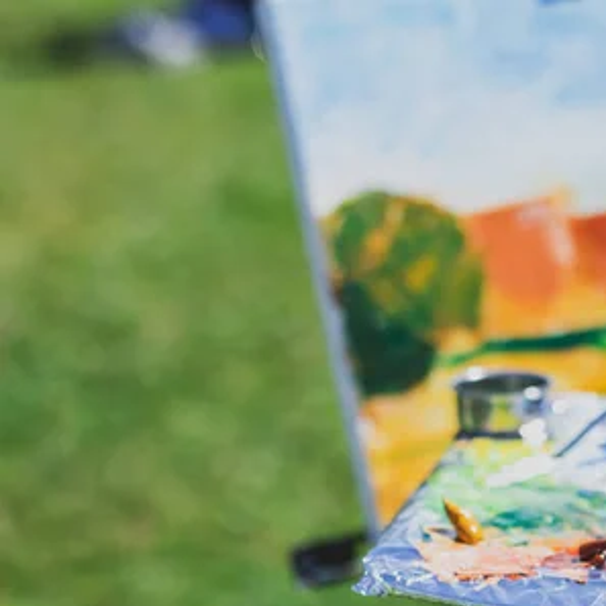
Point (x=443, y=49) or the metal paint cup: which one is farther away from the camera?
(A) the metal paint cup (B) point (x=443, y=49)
B
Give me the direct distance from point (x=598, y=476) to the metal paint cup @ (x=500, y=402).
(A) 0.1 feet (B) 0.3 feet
B
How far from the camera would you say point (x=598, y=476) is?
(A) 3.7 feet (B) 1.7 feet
A
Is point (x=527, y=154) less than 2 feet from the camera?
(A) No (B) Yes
A
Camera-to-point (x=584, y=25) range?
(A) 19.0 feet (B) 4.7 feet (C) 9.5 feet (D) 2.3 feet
B
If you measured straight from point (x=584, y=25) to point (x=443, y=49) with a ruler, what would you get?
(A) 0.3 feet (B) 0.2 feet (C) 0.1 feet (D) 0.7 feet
A
